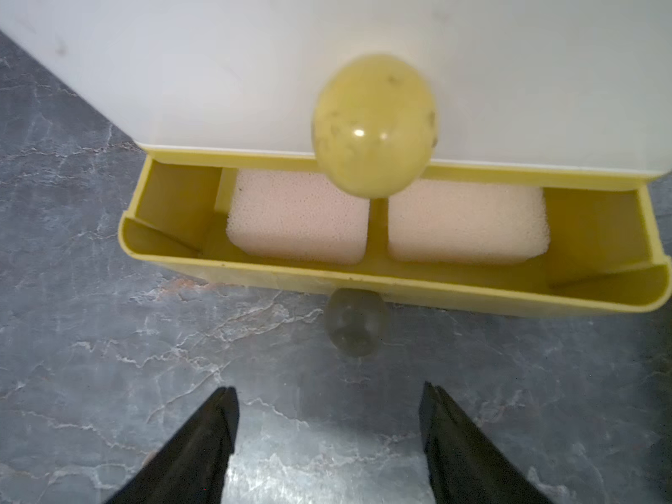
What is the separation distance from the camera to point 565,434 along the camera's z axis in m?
0.143

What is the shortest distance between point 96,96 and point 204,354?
0.127 meters

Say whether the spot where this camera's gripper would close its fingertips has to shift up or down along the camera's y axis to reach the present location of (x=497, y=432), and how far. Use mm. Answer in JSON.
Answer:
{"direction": "down", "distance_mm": 34}

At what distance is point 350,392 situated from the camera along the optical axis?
0.499 ft

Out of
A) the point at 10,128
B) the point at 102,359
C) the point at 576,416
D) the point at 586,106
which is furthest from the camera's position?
the point at 10,128

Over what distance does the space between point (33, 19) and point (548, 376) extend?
0.744 feet

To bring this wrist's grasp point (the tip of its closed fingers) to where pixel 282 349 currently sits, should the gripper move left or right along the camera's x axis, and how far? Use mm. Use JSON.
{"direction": "left", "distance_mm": 27}

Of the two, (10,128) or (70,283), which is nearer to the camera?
(70,283)

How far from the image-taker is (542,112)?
6.9 centimetres

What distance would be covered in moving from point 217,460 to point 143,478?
0.072 feet

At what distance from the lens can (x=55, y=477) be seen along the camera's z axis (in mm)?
152

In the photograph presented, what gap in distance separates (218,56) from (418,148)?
1.97 inches

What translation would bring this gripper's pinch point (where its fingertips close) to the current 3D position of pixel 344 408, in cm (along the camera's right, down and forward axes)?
(0.8, 2.8, 5.4)

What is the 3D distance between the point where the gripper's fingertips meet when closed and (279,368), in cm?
6.8

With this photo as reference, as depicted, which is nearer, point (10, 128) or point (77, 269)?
point (77, 269)

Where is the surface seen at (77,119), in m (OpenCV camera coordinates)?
(-0.200, -0.096, 0.208)

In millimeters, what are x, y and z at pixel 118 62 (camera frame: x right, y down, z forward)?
(-55, -45, 68)

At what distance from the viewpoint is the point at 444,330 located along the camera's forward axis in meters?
0.157

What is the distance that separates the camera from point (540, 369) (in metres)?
0.149

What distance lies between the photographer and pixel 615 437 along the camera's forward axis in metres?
0.141

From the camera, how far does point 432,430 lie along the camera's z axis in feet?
0.287

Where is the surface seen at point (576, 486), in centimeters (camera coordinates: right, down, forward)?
(11.1, 10.2, 13.8)

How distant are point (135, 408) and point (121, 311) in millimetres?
54

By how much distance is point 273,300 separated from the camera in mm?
166

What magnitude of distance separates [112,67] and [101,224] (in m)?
0.158

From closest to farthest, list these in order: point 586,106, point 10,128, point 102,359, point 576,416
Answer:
point 586,106, point 576,416, point 102,359, point 10,128

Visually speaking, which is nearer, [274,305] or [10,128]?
[274,305]
